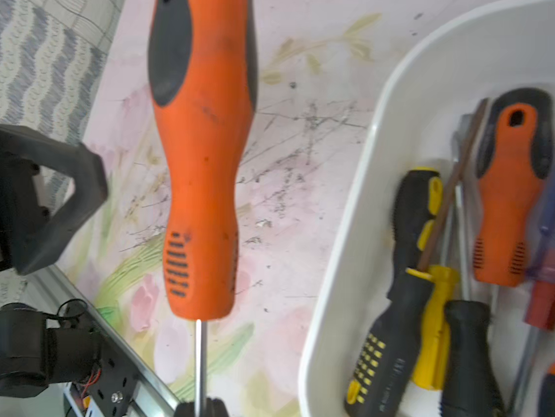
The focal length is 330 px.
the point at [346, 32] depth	328 millimeters
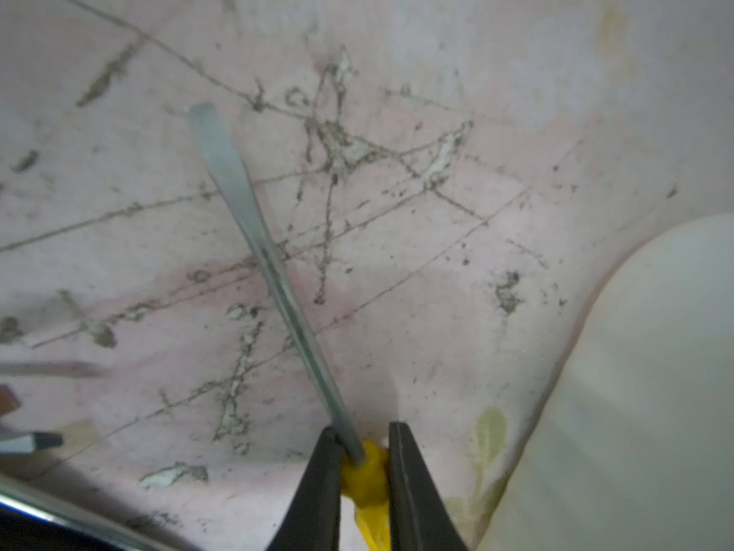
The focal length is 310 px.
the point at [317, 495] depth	68 millimeters
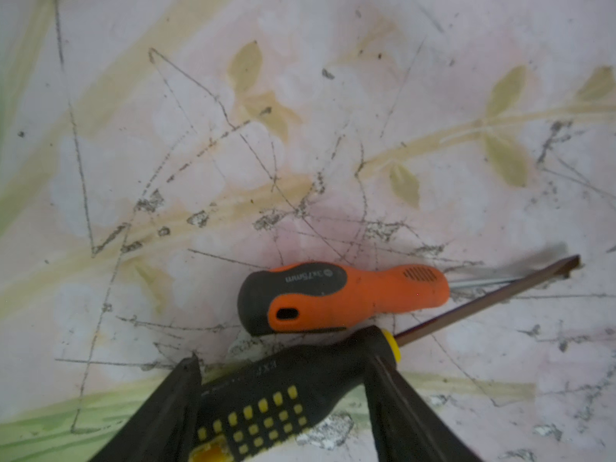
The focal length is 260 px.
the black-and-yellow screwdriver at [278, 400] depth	92 millimeters
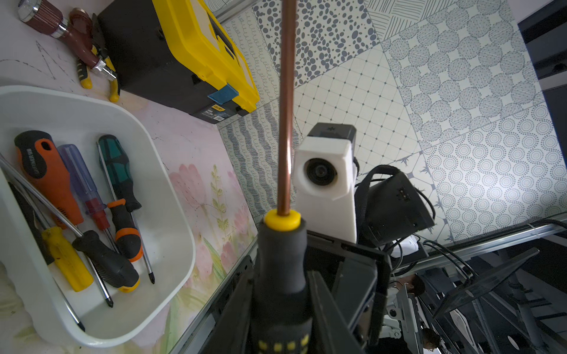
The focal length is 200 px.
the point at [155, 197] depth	311 millimeters
